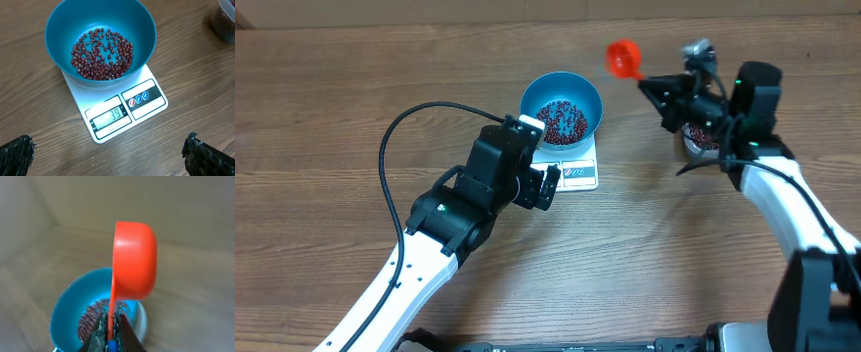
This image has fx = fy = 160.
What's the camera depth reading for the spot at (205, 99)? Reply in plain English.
That's 32.4 cm.
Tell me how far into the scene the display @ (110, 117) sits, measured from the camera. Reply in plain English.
About 28.1 cm.
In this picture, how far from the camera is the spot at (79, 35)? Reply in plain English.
It's 30.3 cm away.
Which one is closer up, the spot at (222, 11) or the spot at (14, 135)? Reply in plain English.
The closer one is the spot at (14, 135).
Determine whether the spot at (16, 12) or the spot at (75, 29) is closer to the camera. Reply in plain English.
The spot at (75, 29) is closest.
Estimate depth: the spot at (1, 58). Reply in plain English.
Roughly 32.4 cm.
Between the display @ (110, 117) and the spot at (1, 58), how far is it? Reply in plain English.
Just about 26.3 cm.
